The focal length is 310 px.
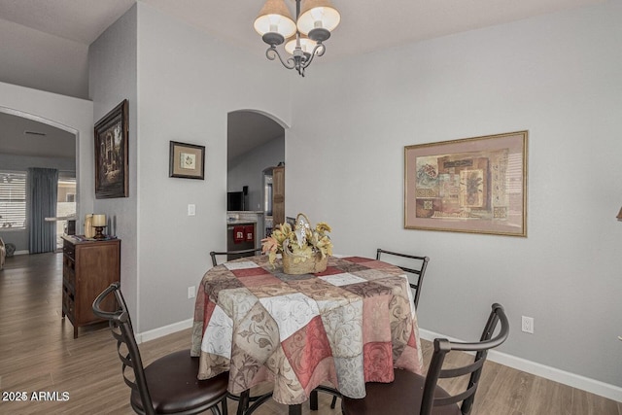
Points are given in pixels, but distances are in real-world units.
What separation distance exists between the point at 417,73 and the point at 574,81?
1.20m

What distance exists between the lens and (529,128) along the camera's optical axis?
2.35 meters

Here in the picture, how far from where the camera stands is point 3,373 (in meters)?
2.23

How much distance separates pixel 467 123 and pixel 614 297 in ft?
5.26

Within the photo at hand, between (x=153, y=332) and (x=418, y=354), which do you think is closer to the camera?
(x=418, y=354)

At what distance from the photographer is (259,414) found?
184 cm

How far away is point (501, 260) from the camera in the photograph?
97.7 inches

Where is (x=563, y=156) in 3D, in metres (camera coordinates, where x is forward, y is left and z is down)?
(2.22, -1.83, -0.37)

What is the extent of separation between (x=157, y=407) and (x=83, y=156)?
363 centimetres

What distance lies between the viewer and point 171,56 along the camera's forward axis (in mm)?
2973

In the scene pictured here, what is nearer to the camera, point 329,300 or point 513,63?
point 329,300

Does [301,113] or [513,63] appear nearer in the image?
[513,63]

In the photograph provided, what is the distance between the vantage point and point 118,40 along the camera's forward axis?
3.08m

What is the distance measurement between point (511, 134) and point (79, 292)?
3970 millimetres

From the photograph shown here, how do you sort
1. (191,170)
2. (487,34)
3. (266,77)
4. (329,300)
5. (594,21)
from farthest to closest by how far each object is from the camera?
(266,77)
(191,170)
(487,34)
(594,21)
(329,300)

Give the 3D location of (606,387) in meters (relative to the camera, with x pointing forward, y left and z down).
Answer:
(2.05, -1.98, 1.21)

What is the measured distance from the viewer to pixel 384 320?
4.35 ft

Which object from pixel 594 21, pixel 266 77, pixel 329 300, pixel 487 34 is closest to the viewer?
pixel 329 300

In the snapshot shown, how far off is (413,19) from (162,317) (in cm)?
353

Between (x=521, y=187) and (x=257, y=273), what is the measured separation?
2112mm

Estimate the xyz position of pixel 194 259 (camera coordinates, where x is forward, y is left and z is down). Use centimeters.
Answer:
(319, 121, 54)

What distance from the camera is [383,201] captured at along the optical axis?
10.3 feet

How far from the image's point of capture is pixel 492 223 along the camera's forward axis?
251 centimetres
